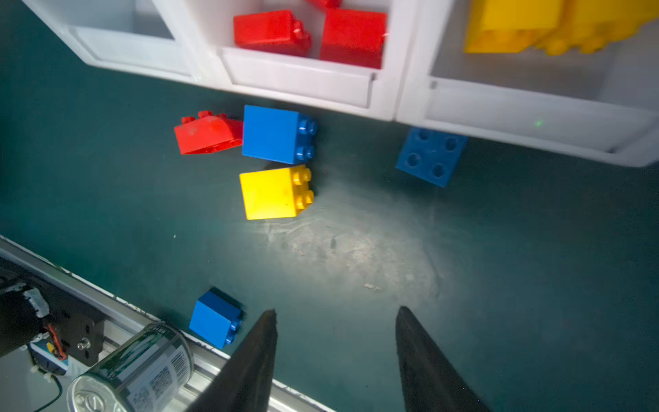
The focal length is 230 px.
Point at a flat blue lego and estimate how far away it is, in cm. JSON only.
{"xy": [430, 157], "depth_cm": 14.6}
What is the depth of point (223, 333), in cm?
21.0
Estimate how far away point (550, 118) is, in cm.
11.0
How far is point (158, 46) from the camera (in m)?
0.153
